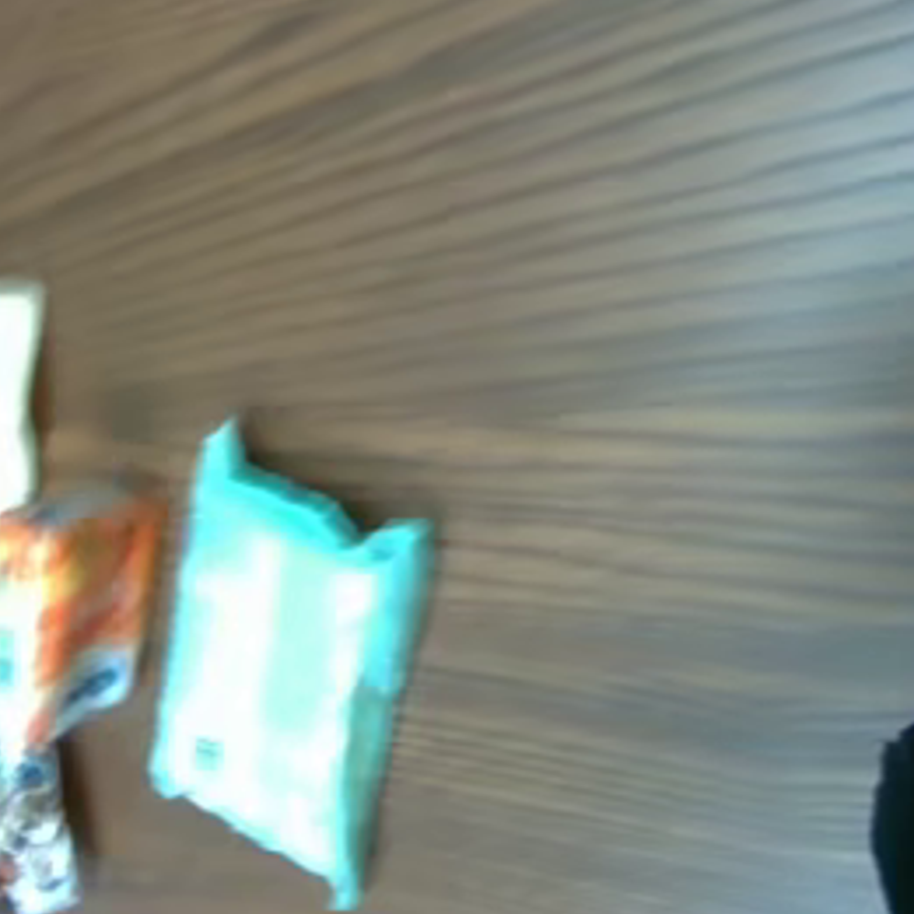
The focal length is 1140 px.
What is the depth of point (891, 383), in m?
0.260
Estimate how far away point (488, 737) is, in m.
0.324
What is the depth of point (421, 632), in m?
0.331
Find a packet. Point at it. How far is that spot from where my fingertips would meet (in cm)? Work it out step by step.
Where the fingertips would meet: at (436, 777), depth ≈ 9.5 cm
Packet: at (295, 590), depth ≈ 31.9 cm
Forward = object depth - fingertip depth = 31.9 - 9.5 = 22.4 cm
Right of the fingertips ≈ -4.0 cm
Down from the fingertips ≈ 3.0 cm
Total distance = sqrt(forward^2 + right^2 + down^2) = sqrt(22.4^2 + (-4.0)^2 + 3.0^2) = 23.0 cm
